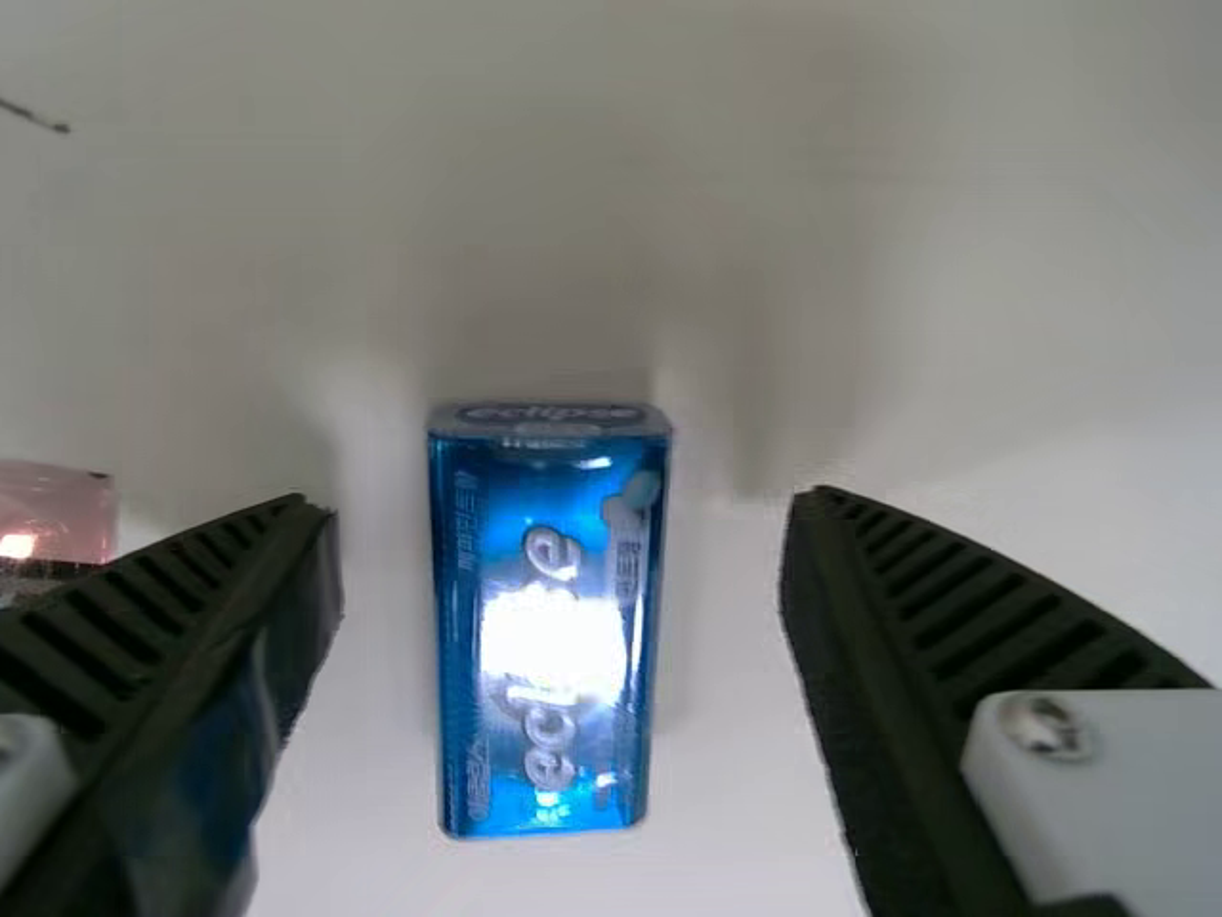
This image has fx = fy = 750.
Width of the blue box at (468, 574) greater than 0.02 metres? yes
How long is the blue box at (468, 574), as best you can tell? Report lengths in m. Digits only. 0.076
